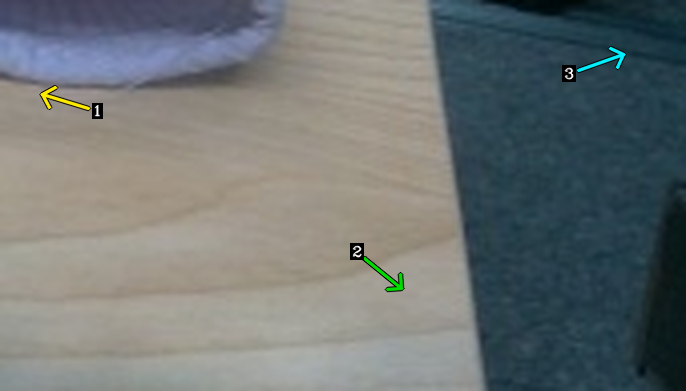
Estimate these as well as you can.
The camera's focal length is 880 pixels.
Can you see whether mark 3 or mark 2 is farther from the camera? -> mark 3
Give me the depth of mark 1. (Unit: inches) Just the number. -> 6.4
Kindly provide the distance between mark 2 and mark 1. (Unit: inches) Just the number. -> 3.0
